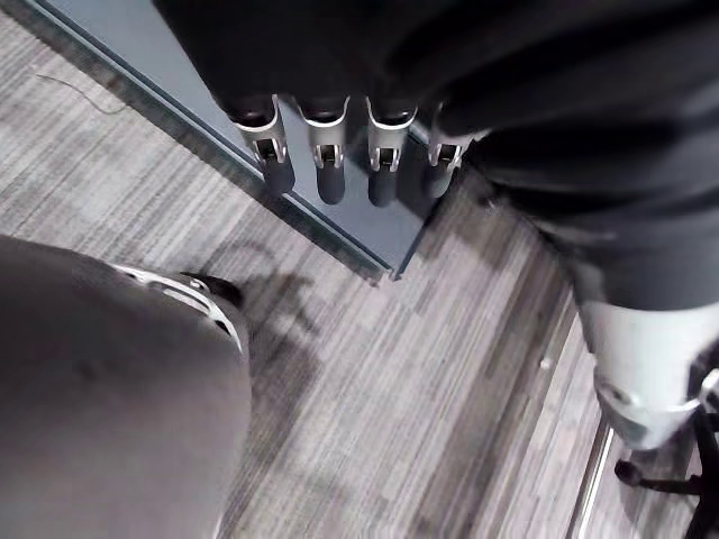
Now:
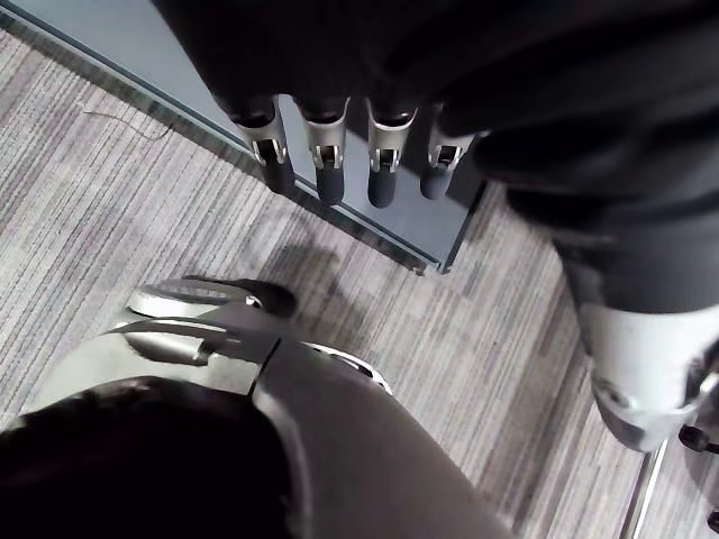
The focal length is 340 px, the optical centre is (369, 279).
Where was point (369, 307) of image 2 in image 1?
[319, 312]
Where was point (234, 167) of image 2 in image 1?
[192, 153]
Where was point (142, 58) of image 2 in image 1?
[106, 23]
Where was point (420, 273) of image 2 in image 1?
[374, 284]
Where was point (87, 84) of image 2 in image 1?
[46, 49]
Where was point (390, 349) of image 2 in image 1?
[336, 359]
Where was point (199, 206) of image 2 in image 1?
[147, 187]
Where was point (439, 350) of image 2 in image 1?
[388, 364]
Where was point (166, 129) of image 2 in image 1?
[124, 105]
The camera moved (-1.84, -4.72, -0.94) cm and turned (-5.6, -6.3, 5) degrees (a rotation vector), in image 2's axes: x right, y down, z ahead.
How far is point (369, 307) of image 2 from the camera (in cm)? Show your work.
In image 1: (319, 312)
Lens distortion: small
With the camera's turn undone = (319, 312) rotated by (5.6, 6.3, -5) degrees = (358, 281)
Parallax in y = 281 - 307 = -26 px
Pixels from centre = 281 - 279 = 2 px
Depth = (focal length × move down - pixels from centre × move ahead) / parallax = (340 × (-4.72) - 2 × (-0.94)) / (-26) = (-1604.8 - (-1.88)) / (-26) = -1602.92 / (-26) = 61.7 cm
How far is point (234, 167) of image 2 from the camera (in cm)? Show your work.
In image 1: (192, 153)
Lens distortion: small
With the camera's turn undone = (192, 153) rotated by (5.6, 6.3, -5) degrees = (220, 136)
Parallax in y = 136 - 167 = -31 px
Pixels from centre = 136 - 279 = -143 px
Depth = (focal length × move down - pixels from centre × move ahead) / parallax = (340 × (-4.72) - (-143) × (-0.94)) / (-31) = (-1604.8 - 134.42) / (-31) = -1739.22 / (-31) = 56.1 cm
